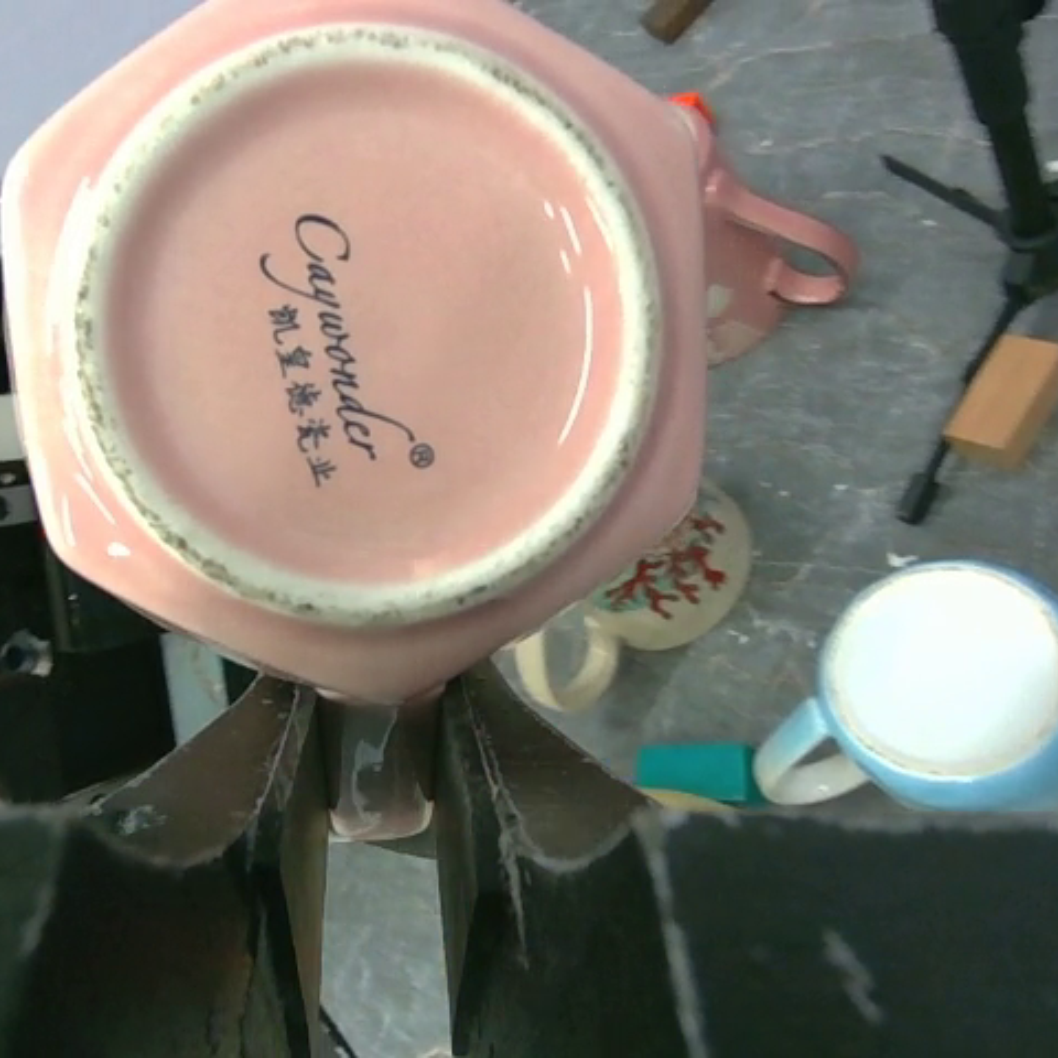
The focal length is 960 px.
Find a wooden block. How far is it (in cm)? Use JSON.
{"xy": [1019, 386], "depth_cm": 38.7}
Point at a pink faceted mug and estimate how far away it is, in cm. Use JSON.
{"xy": [355, 219], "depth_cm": 8.0}
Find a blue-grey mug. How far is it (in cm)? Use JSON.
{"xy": [966, 706], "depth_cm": 29.7}
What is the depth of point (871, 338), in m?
0.463
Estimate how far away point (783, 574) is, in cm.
44.6
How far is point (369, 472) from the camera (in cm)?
8.2
